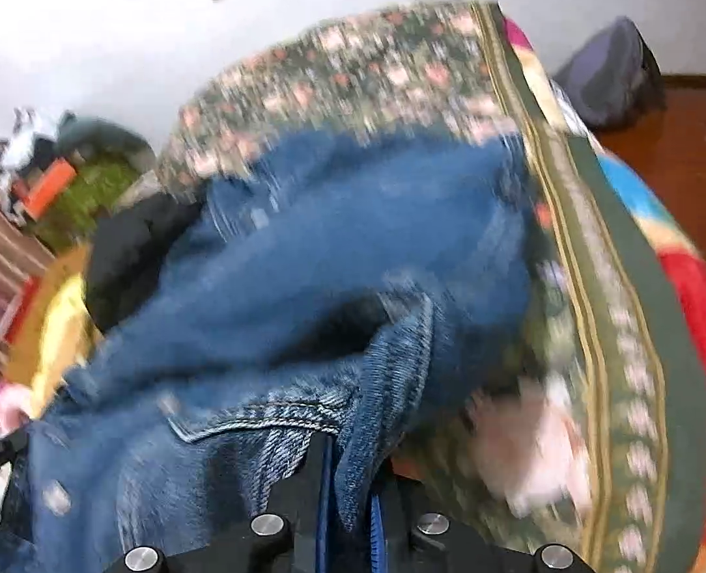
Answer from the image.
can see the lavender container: no
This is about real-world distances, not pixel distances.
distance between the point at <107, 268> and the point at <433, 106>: 56.0 centimetres
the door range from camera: not in frame
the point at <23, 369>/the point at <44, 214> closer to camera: the point at <23, 369>
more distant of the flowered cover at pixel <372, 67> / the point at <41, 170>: the point at <41, 170>
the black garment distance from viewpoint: 49.5 centimetres
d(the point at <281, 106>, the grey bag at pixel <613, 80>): 109.7 centimetres
